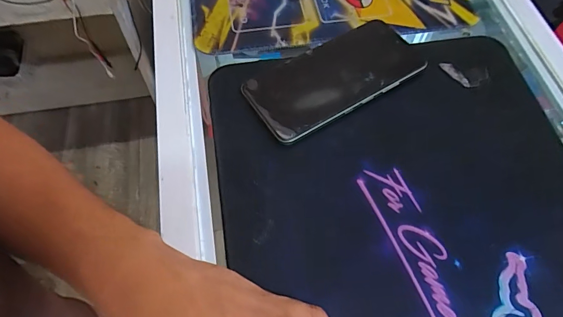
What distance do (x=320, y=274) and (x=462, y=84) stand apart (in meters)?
0.224

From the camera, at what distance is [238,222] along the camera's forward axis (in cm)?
28.6

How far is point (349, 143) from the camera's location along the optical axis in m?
0.323

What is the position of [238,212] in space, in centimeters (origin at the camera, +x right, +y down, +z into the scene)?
(-3.4, 4.2, 29.0)

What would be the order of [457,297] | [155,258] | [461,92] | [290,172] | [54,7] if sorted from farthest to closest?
[54,7], [461,92], [290,172], [457,297], [155,258]

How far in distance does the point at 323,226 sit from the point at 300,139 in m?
0.076

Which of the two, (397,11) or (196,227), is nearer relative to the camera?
(196,227)

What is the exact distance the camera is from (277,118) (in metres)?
0.324

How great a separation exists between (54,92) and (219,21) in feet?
4.909

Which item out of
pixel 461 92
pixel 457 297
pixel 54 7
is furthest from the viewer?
pixel 54 7

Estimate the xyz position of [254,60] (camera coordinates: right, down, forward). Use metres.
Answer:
(-0.026, -0.097, 0.368)

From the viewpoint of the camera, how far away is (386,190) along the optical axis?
30.0cm

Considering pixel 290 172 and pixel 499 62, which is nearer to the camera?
pixel 290 172

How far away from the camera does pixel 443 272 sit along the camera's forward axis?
0.888ft

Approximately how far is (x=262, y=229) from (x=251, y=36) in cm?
20.1

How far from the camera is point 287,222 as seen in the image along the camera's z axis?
29.2cm

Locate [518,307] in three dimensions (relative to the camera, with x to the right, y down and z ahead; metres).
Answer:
(0.163, 0.103, 0.259)

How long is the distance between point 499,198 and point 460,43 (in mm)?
164

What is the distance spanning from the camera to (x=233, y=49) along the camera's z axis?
1.209 ft

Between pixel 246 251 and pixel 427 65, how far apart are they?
0.240m

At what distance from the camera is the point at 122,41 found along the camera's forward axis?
149.0cm

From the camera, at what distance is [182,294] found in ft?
0.723

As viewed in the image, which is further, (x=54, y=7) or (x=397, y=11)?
(x=54, y=7)
